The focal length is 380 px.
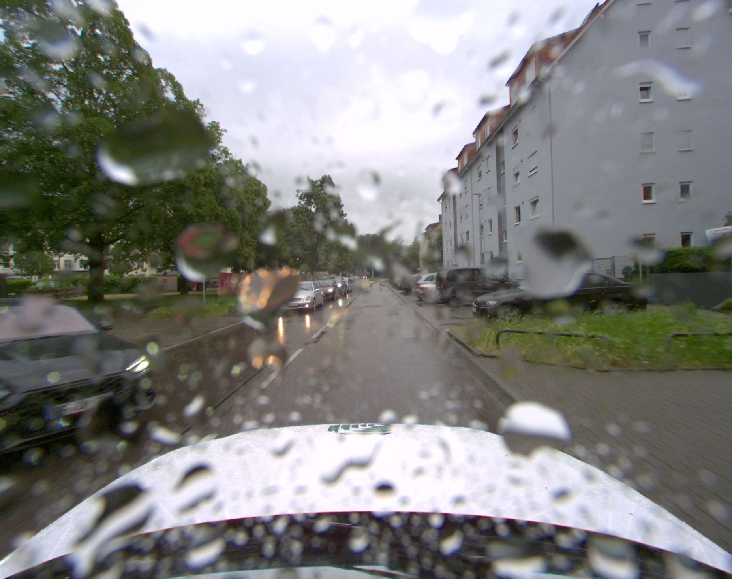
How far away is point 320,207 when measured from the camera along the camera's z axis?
3887cm

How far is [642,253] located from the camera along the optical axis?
1576cm

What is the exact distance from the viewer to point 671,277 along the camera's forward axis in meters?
15.4

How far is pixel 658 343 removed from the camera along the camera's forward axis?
618cm

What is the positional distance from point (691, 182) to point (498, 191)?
490 inches

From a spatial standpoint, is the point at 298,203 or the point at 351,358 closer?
the point at 351,358

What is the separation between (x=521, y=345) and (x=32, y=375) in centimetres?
680

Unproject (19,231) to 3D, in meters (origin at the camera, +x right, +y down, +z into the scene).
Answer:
(-14.38, -2.40, 15.34)

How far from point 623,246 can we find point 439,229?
143 feet

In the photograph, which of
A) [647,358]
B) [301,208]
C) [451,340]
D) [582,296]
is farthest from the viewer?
[301,208]

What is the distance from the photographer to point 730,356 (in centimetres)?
587

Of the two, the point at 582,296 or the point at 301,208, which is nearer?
the point at 582,296

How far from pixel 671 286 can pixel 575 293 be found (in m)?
8.15

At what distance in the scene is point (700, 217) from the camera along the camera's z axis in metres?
21.3

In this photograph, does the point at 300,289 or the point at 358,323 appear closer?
the point at 358,323

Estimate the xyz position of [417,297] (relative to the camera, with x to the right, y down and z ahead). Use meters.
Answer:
(3.04, 0.46, 22.91)

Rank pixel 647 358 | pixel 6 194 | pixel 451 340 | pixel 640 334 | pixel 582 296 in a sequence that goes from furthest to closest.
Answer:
pixel 6 194 → pixel 582 296 → pixel 451 340 → pixel 640 334 → pixel 647 358

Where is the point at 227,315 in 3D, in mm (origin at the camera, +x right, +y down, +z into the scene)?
(-6297, 1135, 17146)

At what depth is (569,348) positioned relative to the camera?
6.20 meters

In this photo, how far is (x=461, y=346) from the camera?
7.78 m

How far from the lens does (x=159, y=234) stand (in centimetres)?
1563

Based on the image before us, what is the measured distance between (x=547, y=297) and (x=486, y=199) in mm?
26355

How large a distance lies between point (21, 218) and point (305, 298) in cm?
1074
